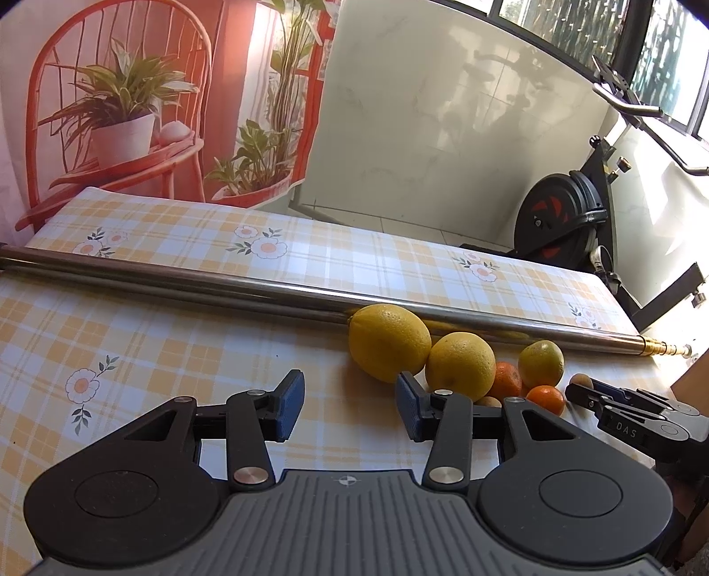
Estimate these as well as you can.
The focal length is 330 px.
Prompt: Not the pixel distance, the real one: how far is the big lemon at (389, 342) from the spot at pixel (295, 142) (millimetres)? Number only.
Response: 924

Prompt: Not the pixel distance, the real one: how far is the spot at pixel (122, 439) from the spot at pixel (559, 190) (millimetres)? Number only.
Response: 1383

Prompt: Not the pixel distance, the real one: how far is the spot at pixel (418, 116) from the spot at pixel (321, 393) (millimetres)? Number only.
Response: 1219

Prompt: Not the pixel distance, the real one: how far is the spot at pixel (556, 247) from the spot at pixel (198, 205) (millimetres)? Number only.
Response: 1166

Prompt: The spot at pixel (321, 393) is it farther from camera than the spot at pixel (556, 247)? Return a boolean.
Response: False

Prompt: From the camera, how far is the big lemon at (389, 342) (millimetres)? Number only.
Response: 224

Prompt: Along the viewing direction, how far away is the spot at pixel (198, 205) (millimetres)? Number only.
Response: 389

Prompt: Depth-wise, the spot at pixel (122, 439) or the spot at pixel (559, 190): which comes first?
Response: spot at pixel (122, 439)

